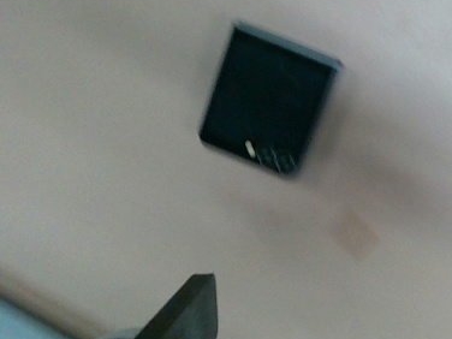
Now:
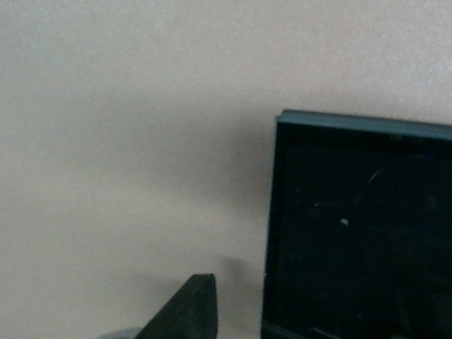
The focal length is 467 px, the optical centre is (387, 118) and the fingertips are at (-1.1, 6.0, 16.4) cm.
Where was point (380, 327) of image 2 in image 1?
[259, 137]
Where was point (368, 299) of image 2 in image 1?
[256, 123]
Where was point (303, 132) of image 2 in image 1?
[246, 37]
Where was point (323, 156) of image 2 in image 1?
[253, 49]
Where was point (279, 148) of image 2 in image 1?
[232, 41]
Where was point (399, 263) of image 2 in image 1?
[276, 110]
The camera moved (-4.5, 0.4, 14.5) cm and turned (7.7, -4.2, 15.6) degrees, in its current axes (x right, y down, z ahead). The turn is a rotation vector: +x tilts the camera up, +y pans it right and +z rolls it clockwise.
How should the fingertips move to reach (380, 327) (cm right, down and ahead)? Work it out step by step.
Match in image 1: (259, 137)
Lens distortion: small
Without the rotation = (259, 137) rotated by (-7.7, 4.2, -15.6) degrees = (311, 228)
Shift in y = 228 - 327 = -99 px
Pixels from centre = 228 - 118 = 110 px
Depth = (focal length * move down - pixels from centre * move ahead) / shift = (467 * 0.4 - 110 * 14.5) / (-99) = (186.8 - 1595) / (-99) = -1408.2 / (-99) = 14.2 cm
Right of the camera = (x - centre x) * depth / focal length = (380 - 387) * 14.2 / 467 = -0.2 cm
Down from the camera = (y - centre y) * depth / focal length = (327 - 118) * 14.2 / 467 = 6.4 cm
From the fingertips = (right, down, depth) - fingertips = (-0.2, 6.4, 14.2) - (-1.1, 6.0, 16.4) = (0.9, 0.4, -2.2) cm
Is that point where the fingertips would close? yes
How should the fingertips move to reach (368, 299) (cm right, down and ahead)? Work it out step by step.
Match in image 1: (256, 123)
Lens distortion: small
Without the rotation = (256, 123) rotated by (-7.7, 4.2, -15.6) degrees = (305, 215)
Shift in y = 215 - 299 = -84 px
Pixels from centre = 215 - 118 = 97 px
Depth = (focal length * move down - pixels from centre * move ahead) / shift = (467 * 0.4 - 97 * 14.5) / (-84) = (186.8 - 1406.5) / (-84) = -1219.7 / (-84) = 14.5 cm
Right of the camera = (x - centre x) * depth / focal length = (368 - 387) * 14.5 / 467 = -0.6 cm
Down from the camera = (y - centre y) * depth / focal length = (299 - 118) * 14.5 / 467 = 5.6 cm
From the fingertips = (right, down, depth) - fingertips = (-0.6, 5.6, 14.5) - (-1.1, 6.0, 16.4) = (0.5, -0.4, -1.9) cm
Is that point where the fingertips would close? yes
